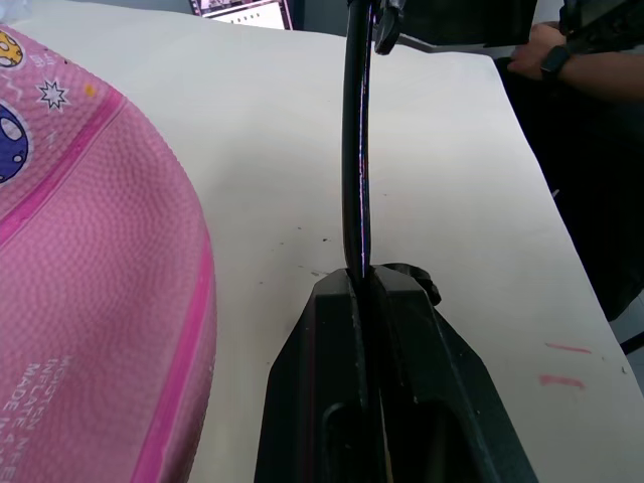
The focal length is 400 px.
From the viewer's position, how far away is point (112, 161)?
5.02 inches

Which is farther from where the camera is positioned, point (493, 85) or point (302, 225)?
point (493, 85)

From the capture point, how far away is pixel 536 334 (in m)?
0.193

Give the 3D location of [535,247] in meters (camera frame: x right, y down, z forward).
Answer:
(0.128, 0.000, 0.243)

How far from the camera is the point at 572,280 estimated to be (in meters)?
0.223

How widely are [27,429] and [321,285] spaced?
67 mm

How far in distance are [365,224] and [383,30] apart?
0.187 ft

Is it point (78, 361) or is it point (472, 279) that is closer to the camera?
point (78, 361)

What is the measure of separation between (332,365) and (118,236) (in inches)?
3.45

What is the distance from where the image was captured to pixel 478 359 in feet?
0.213

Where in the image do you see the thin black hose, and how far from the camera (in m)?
[357,151], 0.095 m

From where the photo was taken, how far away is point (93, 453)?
0.072m

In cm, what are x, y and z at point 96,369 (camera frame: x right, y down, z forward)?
(-5.1, 2.7, 8.8)

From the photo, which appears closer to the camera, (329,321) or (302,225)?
(329,321)

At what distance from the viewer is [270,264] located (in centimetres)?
21.9

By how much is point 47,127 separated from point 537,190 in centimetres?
29.8

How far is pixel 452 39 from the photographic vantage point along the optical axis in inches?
5.35

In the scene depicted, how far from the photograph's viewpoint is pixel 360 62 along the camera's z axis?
0.315 ft
